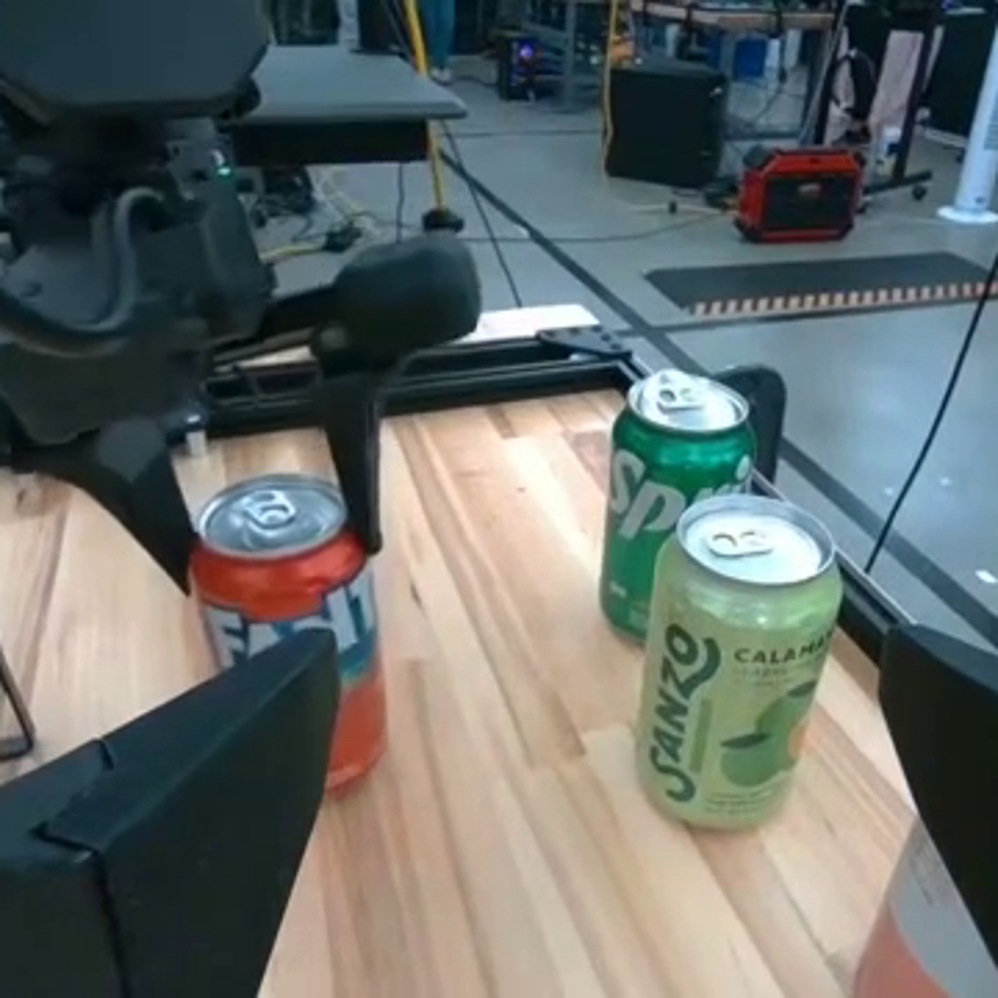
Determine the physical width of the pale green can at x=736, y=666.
About 6 cm

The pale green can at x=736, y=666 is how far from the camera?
About 30 cm

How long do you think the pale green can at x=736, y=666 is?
About 13 cm

